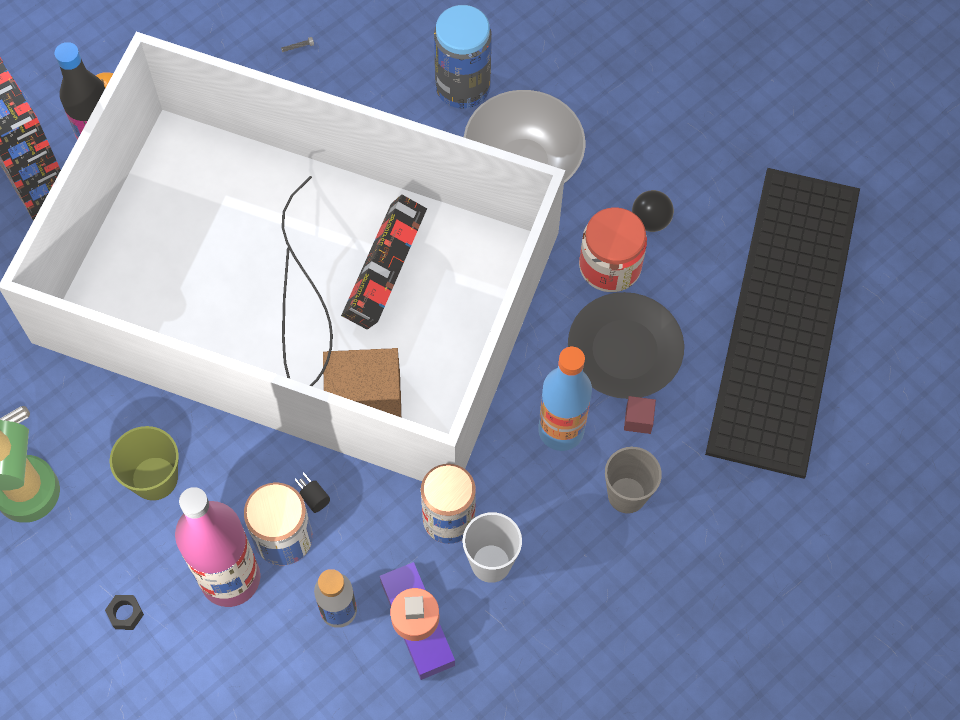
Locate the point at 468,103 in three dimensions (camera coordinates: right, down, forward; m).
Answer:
(-0.016, -0.361, 2.299)

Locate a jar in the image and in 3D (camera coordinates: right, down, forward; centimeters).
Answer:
[462,56], at (-2.3, -40.7, 219.6)

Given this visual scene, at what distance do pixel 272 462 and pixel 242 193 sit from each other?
1.303ft

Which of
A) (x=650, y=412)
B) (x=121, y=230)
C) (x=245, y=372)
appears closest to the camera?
(x=245, y=372)

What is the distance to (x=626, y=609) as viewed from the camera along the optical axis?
2.03 meters

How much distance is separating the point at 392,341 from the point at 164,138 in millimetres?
450

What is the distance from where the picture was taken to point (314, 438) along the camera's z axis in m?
2.10

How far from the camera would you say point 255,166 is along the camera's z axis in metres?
2.27

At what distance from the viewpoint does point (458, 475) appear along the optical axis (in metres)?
1.97

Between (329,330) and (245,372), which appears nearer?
(245,372)

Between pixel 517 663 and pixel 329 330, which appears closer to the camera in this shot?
pixel 517 663

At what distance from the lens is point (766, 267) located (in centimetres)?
220.5

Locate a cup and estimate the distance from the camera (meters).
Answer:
(146, 462), 2.098 meters

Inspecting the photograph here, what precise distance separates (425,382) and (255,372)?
267 mm

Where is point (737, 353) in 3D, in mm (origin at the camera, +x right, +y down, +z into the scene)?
(339, -9, 2151)

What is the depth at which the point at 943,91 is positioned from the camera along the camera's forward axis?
233.5 centimetres

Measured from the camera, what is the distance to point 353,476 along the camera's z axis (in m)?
2.10

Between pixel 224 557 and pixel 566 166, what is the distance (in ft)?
2.48

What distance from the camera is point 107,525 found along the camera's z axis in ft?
6.79
